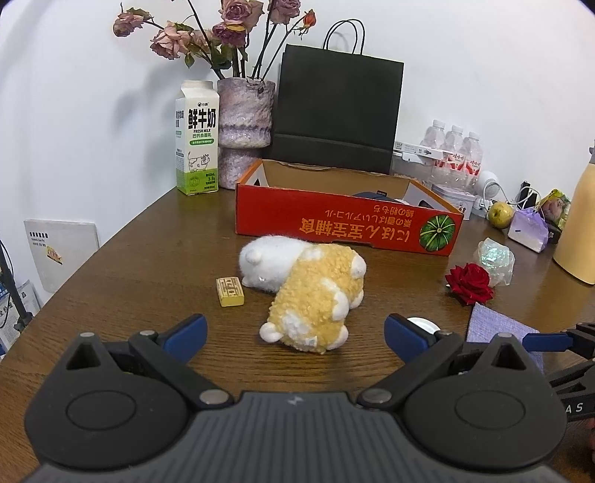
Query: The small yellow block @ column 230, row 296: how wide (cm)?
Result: Just about 2.3 centimetres.
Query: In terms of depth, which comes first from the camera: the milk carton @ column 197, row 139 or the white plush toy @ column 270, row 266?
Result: The closer one is the white plush toy.
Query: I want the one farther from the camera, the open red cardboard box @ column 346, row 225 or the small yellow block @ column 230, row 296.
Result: Probably the open red cardboard box.
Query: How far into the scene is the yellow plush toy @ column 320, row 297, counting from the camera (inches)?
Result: I'd estimate 7.3 inches.
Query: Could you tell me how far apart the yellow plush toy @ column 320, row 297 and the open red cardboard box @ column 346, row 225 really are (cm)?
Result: ~19.5 centimetres
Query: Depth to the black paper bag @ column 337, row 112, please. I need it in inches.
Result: I'd say 20.2 inches.
